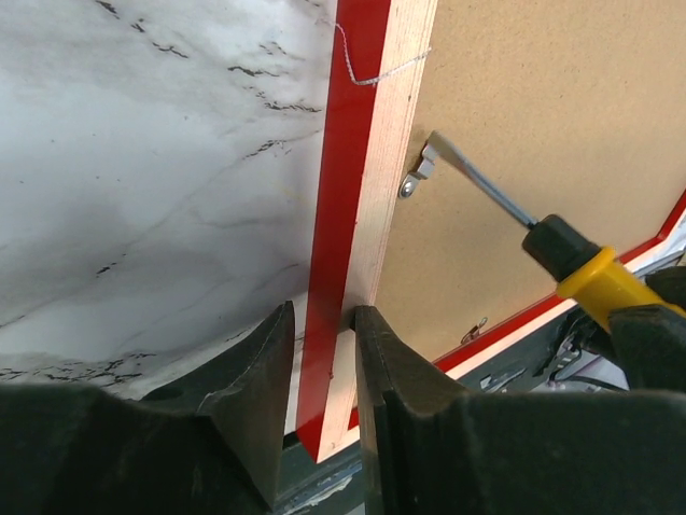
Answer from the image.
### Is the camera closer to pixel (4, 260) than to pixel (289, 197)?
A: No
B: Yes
B

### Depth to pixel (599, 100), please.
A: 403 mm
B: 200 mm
B

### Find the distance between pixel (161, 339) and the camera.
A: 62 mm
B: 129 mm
B

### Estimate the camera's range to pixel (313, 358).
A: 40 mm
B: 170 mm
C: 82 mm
B

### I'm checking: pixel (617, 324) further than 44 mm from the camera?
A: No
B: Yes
B

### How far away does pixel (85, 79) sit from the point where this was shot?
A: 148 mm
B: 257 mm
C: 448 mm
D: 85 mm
D

